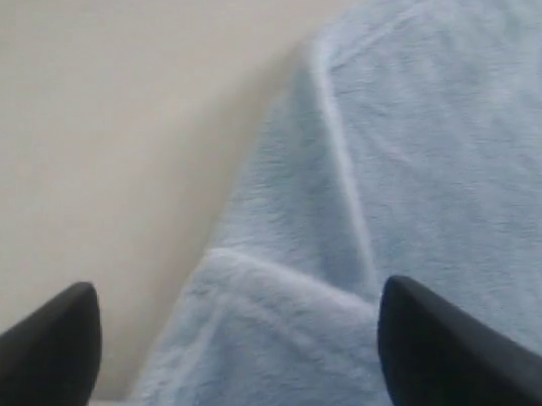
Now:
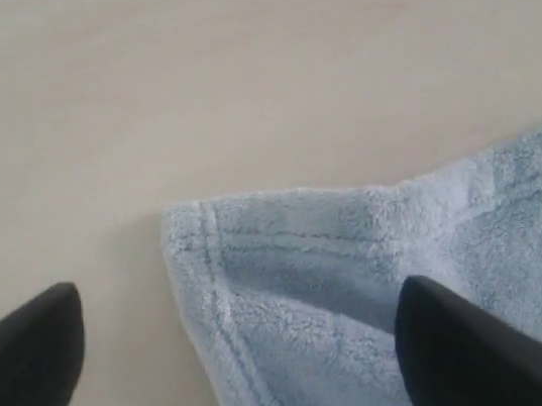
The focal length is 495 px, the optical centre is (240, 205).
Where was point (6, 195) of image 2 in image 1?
out of view
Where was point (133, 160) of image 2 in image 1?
out of view
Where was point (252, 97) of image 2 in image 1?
out of view
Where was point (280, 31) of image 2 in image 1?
out of view
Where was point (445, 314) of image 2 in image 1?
on the gripper
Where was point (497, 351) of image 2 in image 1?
on the gripper
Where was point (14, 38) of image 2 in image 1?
out of view
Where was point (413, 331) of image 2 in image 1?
on the gripper
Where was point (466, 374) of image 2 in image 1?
on the gripper
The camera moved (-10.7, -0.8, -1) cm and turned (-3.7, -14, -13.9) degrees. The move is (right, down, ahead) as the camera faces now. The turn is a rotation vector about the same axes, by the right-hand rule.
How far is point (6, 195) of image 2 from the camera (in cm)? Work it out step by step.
Same point in image 1: out of view, so can't triangulate
Estimated depth ≈ 21.3 cm
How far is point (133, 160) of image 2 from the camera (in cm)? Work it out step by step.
Same point in image 1: out of view, so can't triangulate
Estimated depth ≈ 21.8 cm
